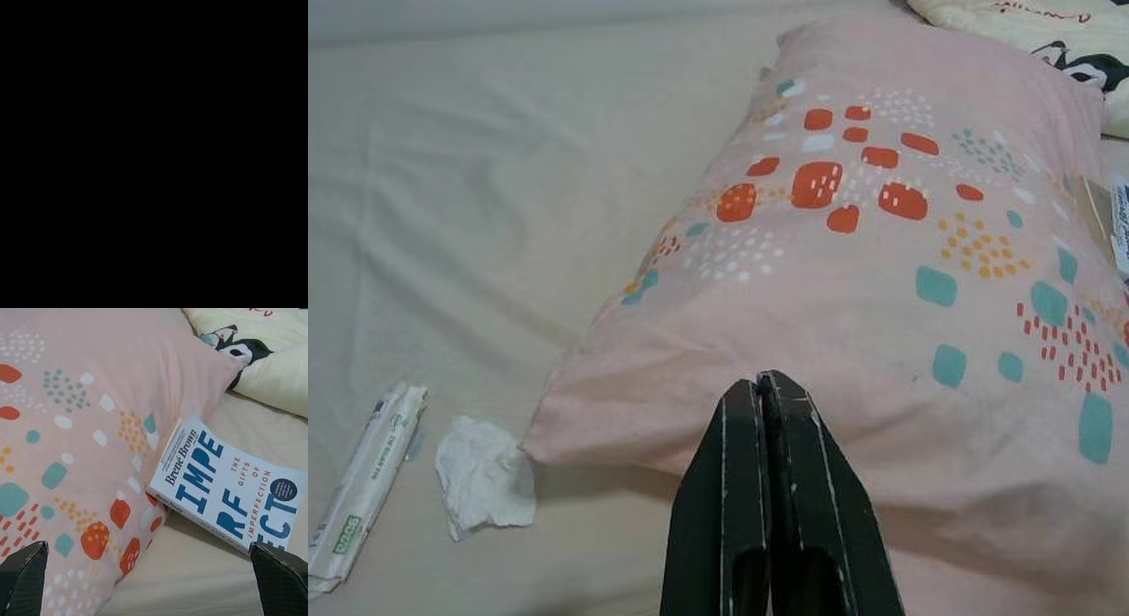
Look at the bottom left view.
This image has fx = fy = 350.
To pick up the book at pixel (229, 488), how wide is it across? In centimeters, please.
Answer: approximately 19.8 centimeters
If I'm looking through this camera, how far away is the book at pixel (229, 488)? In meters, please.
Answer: approximately 0.469 meters
